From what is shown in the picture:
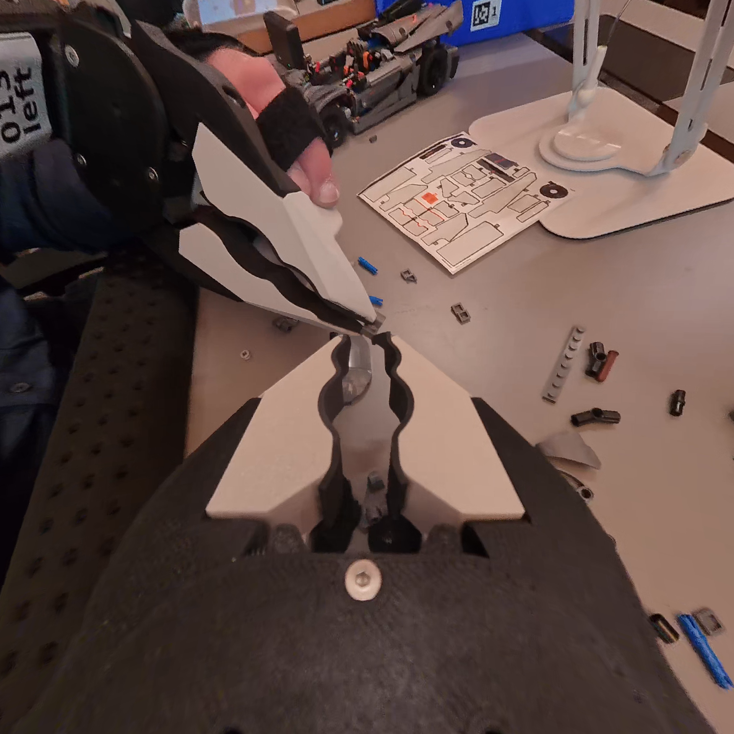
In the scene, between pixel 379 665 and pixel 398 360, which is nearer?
pixel 379 665

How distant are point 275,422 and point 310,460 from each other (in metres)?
0.017

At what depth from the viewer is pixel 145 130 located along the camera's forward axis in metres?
0.124

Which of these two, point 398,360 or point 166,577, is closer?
point 166,577

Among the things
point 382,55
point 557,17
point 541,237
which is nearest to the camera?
point 541,237

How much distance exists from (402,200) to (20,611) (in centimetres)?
40.7

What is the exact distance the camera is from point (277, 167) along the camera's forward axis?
4.98 inches

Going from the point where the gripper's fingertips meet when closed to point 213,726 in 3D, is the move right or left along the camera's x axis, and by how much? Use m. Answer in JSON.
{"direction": "left", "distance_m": 0.019}

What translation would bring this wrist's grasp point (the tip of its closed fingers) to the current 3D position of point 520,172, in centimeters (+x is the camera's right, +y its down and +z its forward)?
(15.3, -17.8, 15.4)

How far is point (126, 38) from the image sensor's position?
0.113 m

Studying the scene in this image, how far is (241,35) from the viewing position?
577mm

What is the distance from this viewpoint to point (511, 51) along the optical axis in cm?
44.8

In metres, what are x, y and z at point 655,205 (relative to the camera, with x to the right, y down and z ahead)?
(0.243, -0.136, 0.259)

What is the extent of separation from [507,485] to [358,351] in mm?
169

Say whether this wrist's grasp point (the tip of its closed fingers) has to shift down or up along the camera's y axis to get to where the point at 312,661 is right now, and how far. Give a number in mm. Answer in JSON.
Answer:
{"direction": "down", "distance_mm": 54}

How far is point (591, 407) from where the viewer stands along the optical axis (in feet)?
0.631

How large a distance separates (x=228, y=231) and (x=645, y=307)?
0.276 meters

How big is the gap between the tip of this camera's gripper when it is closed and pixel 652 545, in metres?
0.178

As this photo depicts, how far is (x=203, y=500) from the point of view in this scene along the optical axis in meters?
0.065

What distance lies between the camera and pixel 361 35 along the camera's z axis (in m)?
0.384

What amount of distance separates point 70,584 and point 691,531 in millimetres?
331

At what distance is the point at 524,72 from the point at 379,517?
0.570 meters

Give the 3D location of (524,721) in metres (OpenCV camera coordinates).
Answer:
(0.019, 0.043, 0.037)

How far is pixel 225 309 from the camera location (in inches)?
11.29

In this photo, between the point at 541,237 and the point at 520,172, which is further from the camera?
the point at 520,172

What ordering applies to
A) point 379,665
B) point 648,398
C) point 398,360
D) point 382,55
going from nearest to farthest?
point 379,665 → point 398,360 → point 648,398 → point 382,55

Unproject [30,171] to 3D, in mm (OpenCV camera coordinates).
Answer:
(-282, -164, 258)
